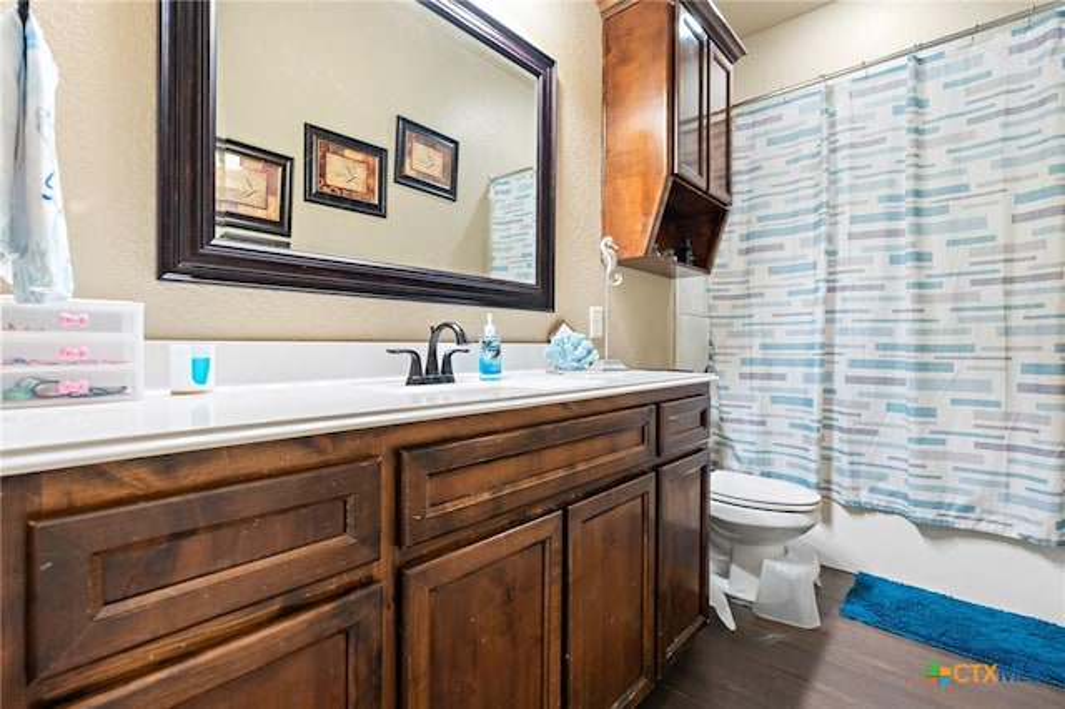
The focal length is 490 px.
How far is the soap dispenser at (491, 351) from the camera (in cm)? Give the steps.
Endpoints: (490, 313), (490, 380)
Actual size ≈ 19.0 cm
Size in the image = 380 − 313 = 67 px
Distance from the camera = focal length × actual size / size in the image = 490 × 19.0 / 67 = 139.0 cm
